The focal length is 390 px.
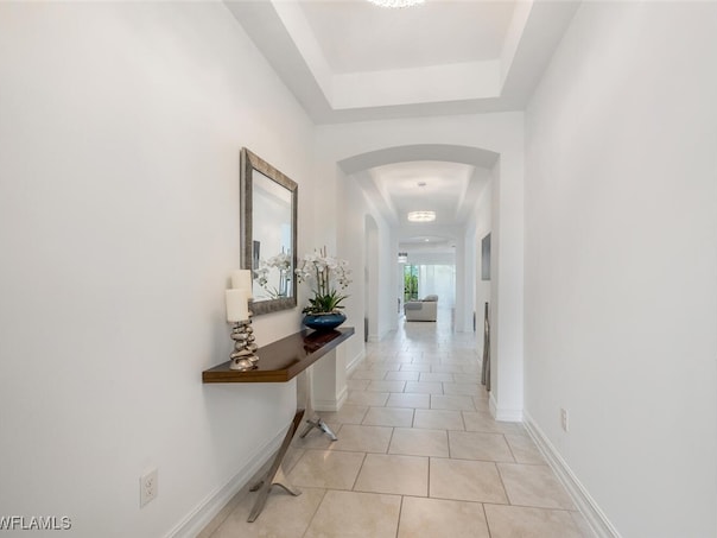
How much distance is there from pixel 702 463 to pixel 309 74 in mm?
2895

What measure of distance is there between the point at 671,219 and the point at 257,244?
2.00 meters

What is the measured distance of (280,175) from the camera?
2.76 metres

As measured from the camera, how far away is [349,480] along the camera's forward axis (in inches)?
92.5

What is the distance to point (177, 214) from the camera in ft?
5.54

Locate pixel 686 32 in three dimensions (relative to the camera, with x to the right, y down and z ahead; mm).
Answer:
(1039, -747, 1216)

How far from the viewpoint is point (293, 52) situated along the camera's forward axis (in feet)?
8.24

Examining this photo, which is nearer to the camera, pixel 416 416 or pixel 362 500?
pixel 362 500

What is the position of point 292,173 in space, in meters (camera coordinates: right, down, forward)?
(-0.52, -0.75, 3.07)

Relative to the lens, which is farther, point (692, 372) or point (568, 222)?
point (568, 222)

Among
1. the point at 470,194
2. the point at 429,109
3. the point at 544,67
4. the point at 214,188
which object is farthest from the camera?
the point at 470,194

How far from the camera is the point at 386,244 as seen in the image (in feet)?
29.5

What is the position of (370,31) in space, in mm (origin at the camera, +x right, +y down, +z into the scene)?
(87, -1642, 2679)

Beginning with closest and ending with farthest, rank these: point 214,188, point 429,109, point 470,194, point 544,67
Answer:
1. point 214,188
2. point 544,67
3. point 429,109
4. point 470,194

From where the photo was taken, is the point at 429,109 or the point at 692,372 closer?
the point at 692,372

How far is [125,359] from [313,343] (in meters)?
1.27

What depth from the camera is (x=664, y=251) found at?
4.31ft

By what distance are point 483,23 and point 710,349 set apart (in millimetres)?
2383

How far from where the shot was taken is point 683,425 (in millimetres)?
1213

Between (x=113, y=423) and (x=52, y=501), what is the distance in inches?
10.1

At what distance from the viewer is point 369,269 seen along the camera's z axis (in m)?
7.54

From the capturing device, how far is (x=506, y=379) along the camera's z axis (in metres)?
3.33

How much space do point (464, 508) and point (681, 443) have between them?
1186 millimetres
